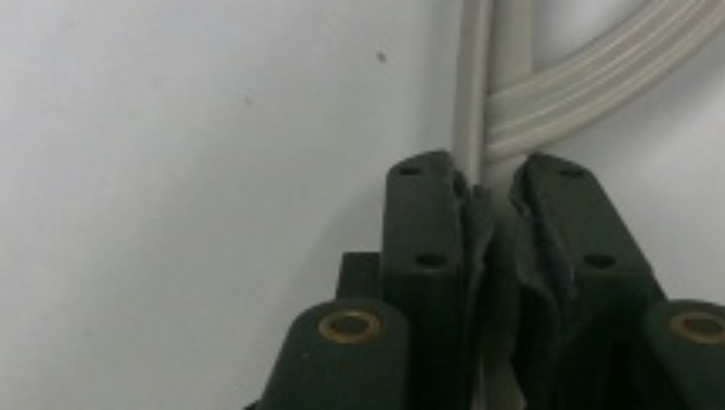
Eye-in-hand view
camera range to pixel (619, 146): 10.1 cm.
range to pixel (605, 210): 8.7 cm.
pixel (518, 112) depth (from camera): 10.0 cm.
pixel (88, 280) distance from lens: 12.7 cm.
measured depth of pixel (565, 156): 10.0 cm.
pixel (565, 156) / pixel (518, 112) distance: 0.9 cm.
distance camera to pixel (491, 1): 10.5 cm.
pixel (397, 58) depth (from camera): 11.8 cm.
